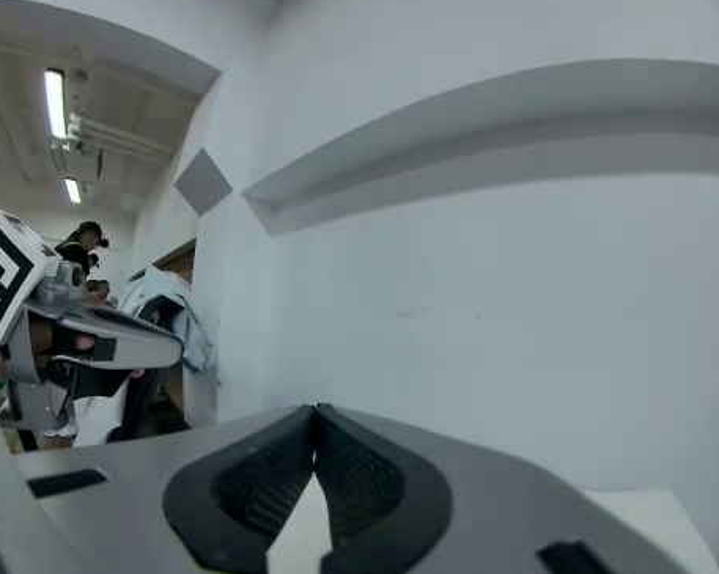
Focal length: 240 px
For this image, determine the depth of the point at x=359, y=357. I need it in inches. 26.1
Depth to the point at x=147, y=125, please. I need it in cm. 191.1
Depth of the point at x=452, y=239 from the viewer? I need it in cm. 55.3
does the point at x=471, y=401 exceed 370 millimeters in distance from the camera yes
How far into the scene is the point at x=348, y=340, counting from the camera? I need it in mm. 687
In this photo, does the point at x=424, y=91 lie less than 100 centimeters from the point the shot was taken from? yes
